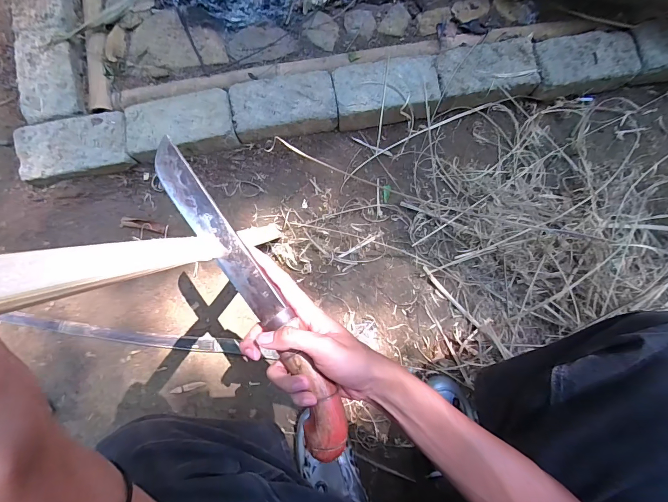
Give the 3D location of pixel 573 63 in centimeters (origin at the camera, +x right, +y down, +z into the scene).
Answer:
(48.3, -37.9, 69.0)

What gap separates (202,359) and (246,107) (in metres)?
0.50

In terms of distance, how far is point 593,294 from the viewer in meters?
0.60

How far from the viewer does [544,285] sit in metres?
0.65

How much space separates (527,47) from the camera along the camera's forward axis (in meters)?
0.71

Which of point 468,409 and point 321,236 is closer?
point 468,409

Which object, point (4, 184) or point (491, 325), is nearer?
point (491, 325)

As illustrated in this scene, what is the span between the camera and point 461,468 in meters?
0.31

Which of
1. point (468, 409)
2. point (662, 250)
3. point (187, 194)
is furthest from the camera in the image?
point (662, 250)

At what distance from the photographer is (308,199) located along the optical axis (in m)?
0.72

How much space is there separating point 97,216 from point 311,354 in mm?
645

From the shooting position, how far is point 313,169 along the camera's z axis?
73.2 centimetres

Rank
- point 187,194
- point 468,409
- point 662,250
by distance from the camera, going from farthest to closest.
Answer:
point 662,250 > point 468,409 > point 187,194

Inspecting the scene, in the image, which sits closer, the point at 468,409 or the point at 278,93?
the point at 468,409

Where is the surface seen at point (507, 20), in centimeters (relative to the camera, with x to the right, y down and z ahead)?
(37.2, -49.5, 73.4)

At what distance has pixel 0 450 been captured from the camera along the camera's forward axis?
0.10 meters

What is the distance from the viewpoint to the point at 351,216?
0.72 m

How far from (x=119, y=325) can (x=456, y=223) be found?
27.34 inches

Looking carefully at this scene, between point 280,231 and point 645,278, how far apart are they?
691 millimetres

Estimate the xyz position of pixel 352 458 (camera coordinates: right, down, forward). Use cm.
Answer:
(3.1, 35.4, 58.4)

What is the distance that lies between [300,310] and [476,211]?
490mm

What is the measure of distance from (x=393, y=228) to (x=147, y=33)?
2.190ft

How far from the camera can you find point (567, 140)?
2.386 ft
